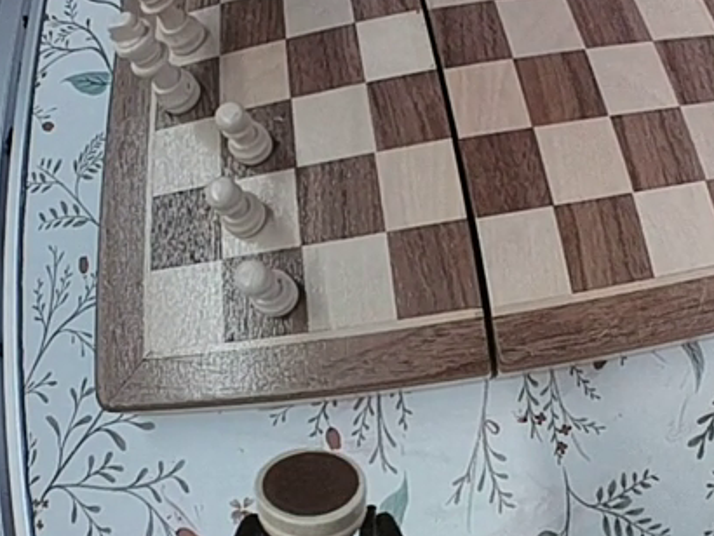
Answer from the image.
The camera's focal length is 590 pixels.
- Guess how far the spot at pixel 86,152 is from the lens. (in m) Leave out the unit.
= 0.266
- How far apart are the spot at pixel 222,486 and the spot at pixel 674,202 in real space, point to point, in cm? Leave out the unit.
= 19.3
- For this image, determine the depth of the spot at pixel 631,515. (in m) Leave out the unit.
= 0.184
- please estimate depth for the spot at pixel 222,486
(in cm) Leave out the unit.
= 21.2
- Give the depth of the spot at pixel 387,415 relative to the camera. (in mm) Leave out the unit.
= 209
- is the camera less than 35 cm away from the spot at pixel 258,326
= Yes.
